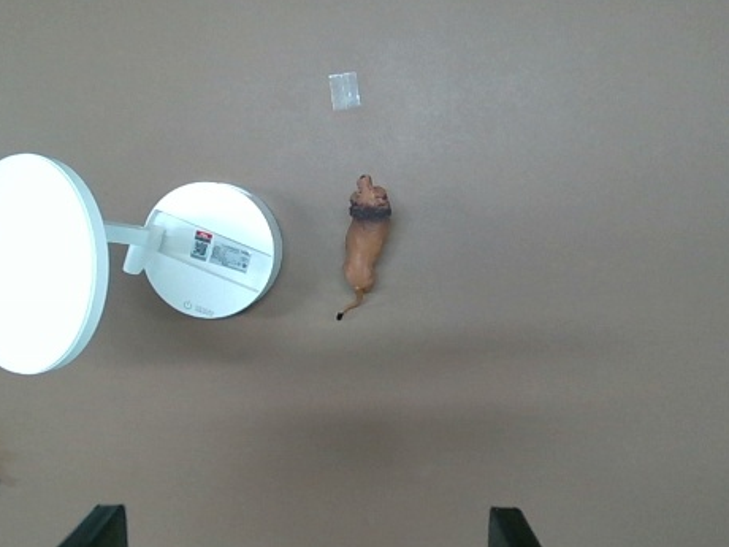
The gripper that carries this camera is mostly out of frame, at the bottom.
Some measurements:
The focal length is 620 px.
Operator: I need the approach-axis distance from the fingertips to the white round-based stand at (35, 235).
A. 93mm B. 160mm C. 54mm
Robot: B.
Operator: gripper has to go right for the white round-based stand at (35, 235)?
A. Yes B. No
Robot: B.
